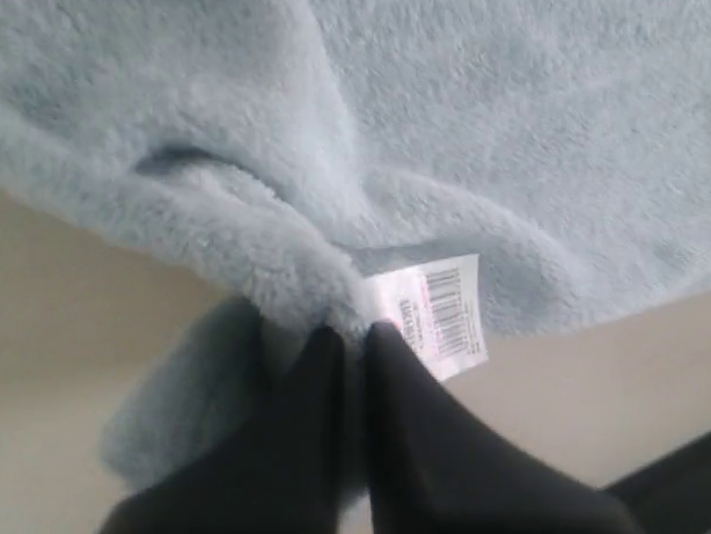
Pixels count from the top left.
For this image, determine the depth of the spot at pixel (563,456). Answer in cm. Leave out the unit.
34.2
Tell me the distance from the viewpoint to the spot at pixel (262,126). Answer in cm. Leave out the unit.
16.8
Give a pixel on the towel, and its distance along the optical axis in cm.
(471,126), 22.5 centimetres
